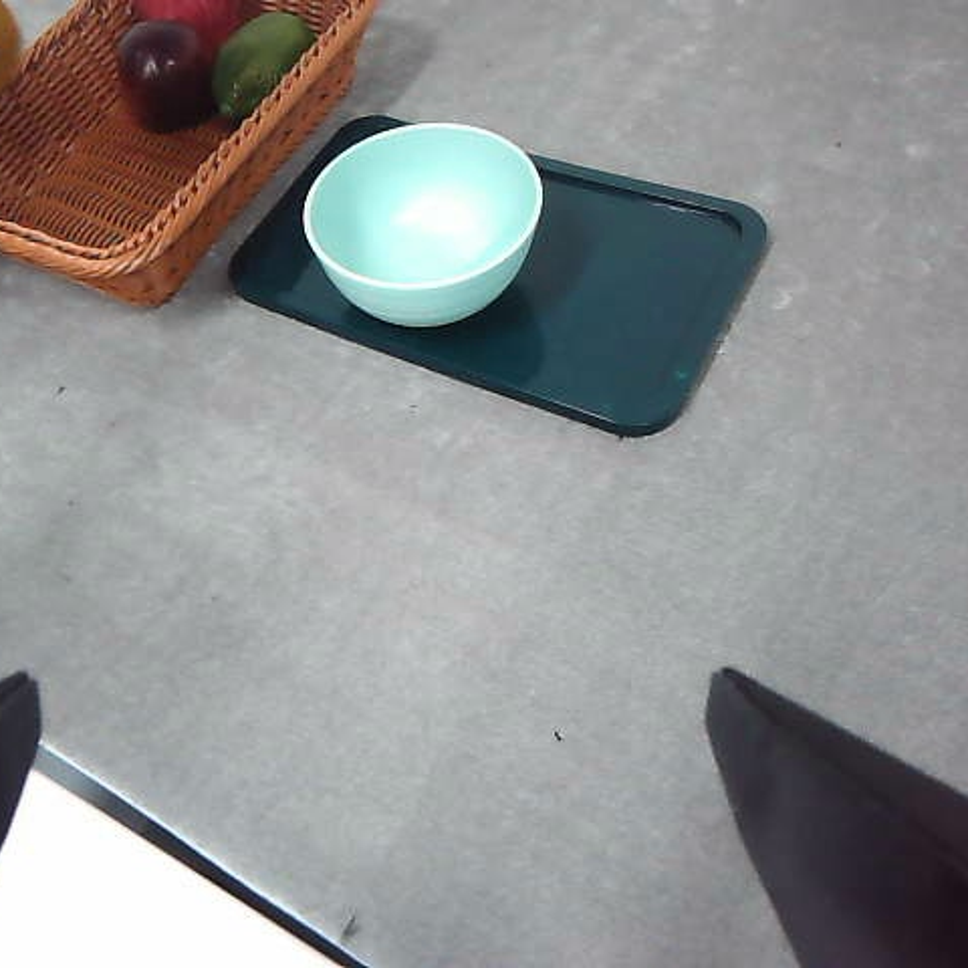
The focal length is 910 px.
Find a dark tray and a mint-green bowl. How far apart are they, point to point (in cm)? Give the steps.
Dark tray: at (606, 331), depth ≈ 46.8 cm
Mint-green bowl: at (422, 216), depth ≈ 50.9 cm
Gap in the image plane ≈ 11.6 cm
Depth gap = 50.9 − 46.8 = 4.1 cm
Distance = √(gap in the image plane² + depth gap²) = √(11.6² + 4.1²) = 12.3 cm
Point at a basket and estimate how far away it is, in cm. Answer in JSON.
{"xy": [49, 176], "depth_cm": 59.0}
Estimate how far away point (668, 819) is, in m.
0.343
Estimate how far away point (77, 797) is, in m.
0.383
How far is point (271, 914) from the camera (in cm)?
35.0
